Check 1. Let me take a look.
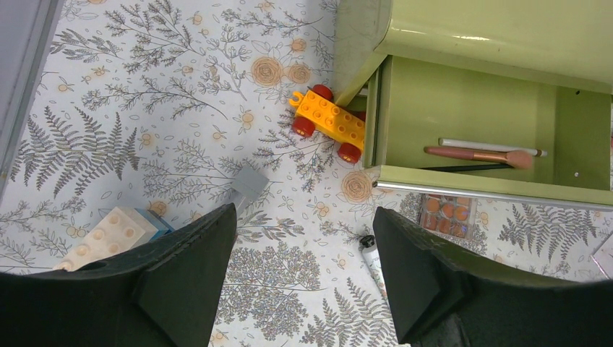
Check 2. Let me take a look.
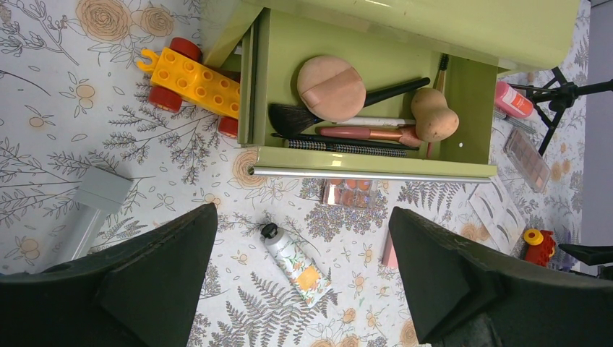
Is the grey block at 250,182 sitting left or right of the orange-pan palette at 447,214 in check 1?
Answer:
Left
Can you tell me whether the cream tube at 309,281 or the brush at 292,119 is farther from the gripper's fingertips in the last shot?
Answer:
The cream tube
